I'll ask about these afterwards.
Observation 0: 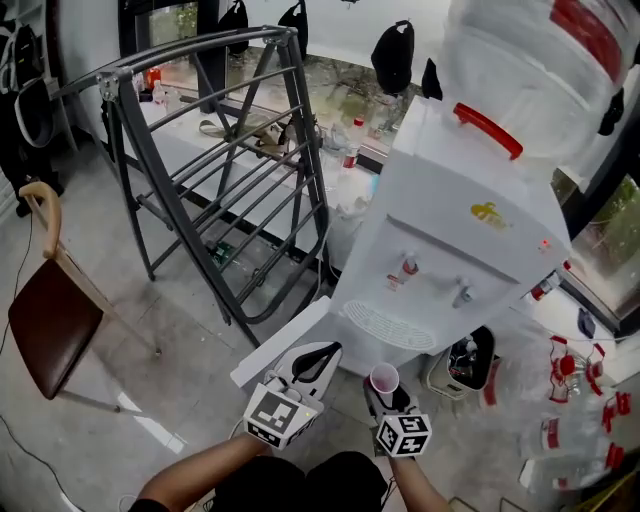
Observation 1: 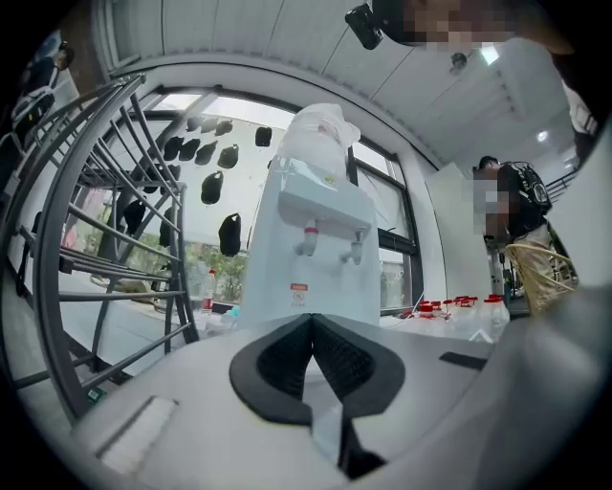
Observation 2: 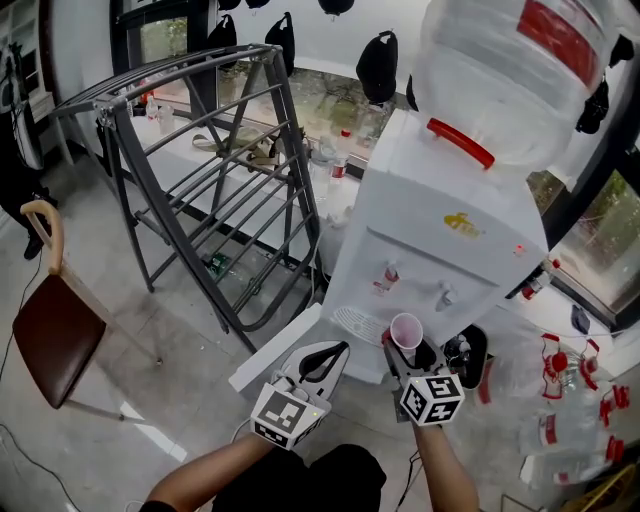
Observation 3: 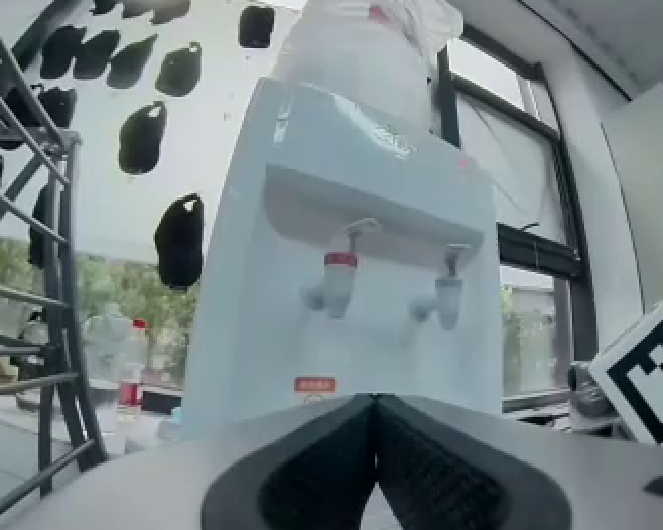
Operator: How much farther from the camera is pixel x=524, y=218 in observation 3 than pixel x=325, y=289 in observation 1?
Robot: 3.1 feet
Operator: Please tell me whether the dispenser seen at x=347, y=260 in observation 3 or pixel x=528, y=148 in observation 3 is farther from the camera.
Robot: Pixel x=528, y=148 in observation 3
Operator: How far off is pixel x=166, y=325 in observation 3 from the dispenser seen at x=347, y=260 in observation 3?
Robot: 2.4 feet
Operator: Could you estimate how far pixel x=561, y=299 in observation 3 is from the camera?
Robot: 4.3 feet
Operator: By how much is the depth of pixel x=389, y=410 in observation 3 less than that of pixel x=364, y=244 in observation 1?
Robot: 0.8 feet
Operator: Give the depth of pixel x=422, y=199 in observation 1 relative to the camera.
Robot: 4.5 feet
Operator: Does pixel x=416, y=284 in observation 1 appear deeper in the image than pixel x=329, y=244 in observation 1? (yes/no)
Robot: Yes
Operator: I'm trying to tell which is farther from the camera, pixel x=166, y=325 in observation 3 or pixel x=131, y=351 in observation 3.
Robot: Pixel x=166, y=325 in observation 3
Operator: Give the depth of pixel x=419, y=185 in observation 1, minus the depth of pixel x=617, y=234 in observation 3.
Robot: 1.1 feet
